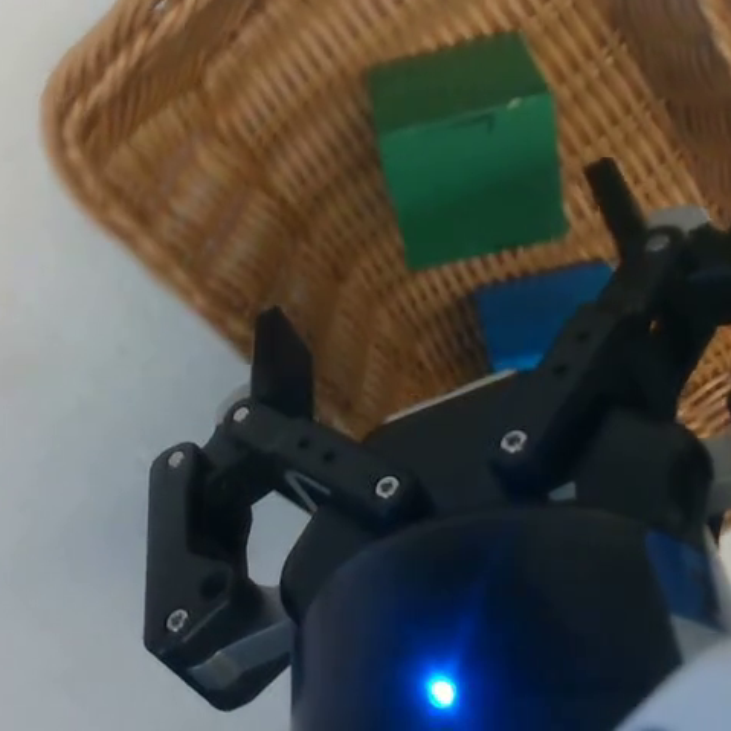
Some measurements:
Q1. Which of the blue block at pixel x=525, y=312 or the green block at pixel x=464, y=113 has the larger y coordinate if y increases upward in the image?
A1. The green block.

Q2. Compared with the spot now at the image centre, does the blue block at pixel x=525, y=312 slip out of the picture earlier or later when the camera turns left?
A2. Earlier.

